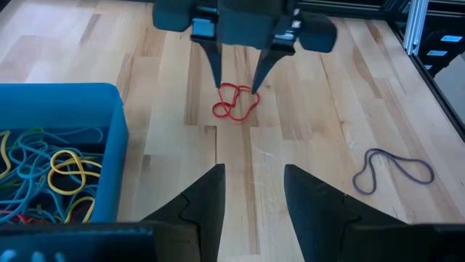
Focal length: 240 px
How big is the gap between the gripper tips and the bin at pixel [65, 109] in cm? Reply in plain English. I estimate 26.1 centimetres.
